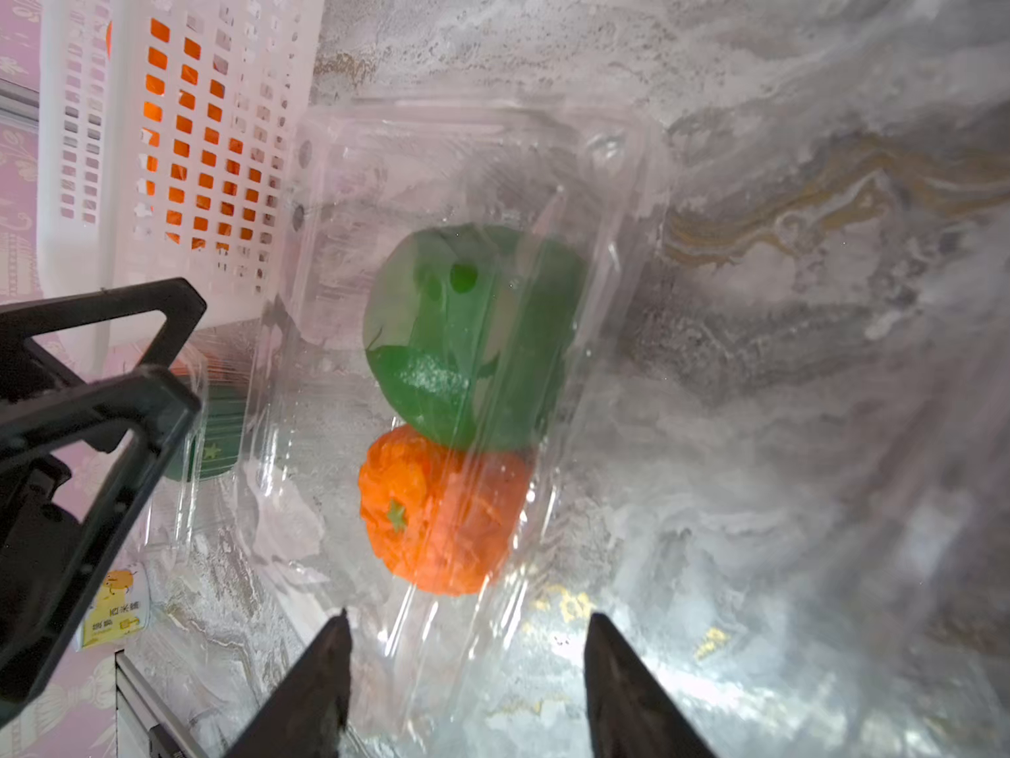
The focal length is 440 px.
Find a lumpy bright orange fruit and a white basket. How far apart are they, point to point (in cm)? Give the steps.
Lumpy bright orange fruit: pixel (441, 501), depth ≈ 14.3 cm
White basket: pixel (159, 176), depth ≈ 21.1 cm
Difference across the image ≈ 18.7 cm
Depth difference = 21.1 − 14.3 = 6.8 cm
Total distance = √(difference across the image² + depth difference²) = √(18.7² + 6.8²) = 19.9 cm
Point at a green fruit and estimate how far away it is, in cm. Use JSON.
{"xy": [476, 289], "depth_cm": 12.4}
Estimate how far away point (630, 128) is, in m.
0.149
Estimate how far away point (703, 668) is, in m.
0.135
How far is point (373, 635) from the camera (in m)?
0.242
